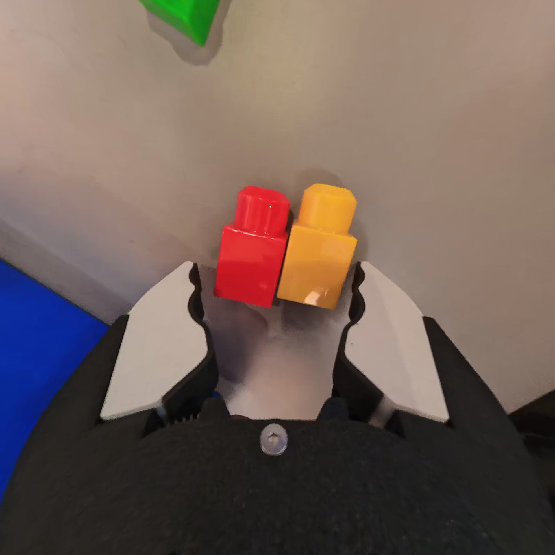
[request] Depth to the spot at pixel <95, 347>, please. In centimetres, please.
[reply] 7.4 cm
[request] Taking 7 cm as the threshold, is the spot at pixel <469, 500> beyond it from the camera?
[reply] nope
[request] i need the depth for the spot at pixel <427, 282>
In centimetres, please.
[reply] 14.4 cm
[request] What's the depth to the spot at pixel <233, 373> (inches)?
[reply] 7.1 in
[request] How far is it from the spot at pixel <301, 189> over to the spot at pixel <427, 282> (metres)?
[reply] 0.095 m
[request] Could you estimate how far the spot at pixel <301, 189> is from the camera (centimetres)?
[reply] 13.2 cm
